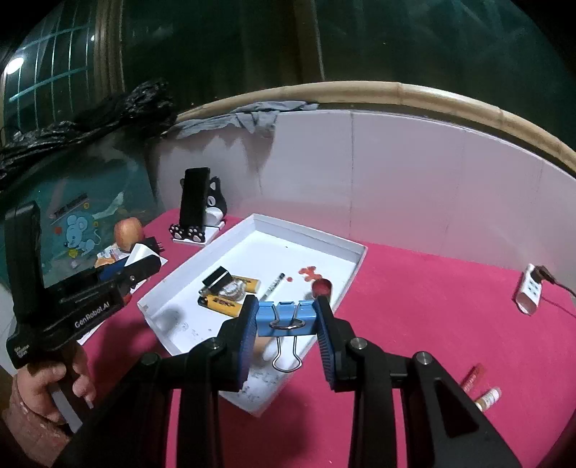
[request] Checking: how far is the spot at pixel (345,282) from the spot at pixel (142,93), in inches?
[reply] 24.8 inches
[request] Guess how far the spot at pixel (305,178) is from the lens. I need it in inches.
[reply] 16.1 inches
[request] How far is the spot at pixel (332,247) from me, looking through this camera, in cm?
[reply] 39.1 centimetres
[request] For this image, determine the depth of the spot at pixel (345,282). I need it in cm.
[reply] 34.3 centimetres
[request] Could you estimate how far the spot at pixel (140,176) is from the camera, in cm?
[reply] 52.0 centimetres
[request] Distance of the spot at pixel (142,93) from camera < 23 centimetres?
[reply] Nope
